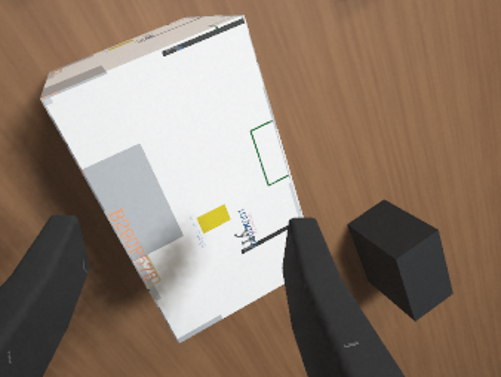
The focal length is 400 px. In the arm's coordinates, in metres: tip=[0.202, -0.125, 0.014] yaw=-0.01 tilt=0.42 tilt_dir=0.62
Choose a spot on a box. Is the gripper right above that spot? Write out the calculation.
Box: pixel (183, 164)
Where the gripper would land: (153, 184)
Gap right in the picture ≈ 0.013 m
Gap up in the picture ≈ 0.007 m
Picture right, in the arm's axes = (cos(yaw), sin(yaw)) = (cos(-0.01), sin(-0.01)) = (1.000, -0.010)
Picture up, in the arm's axes = (-sin(yaw), cos(yaw)) = (0.010, 1.000)
Move = gap right × picture right + gap up × picture up = 0.013 × (1.000, -0.010) + 0.007 × (0.010, 1.000) = (0.013, 0.007) m
Goal = tip + move = (0.202, -0.125) + (0.013, 0.007) = (0.215, -0.118) m
Distance to move = √(0.013² + 0.007²) = 0.015 m
Lined up (within 0.02 m)? 0.015 < 0.02, so yes
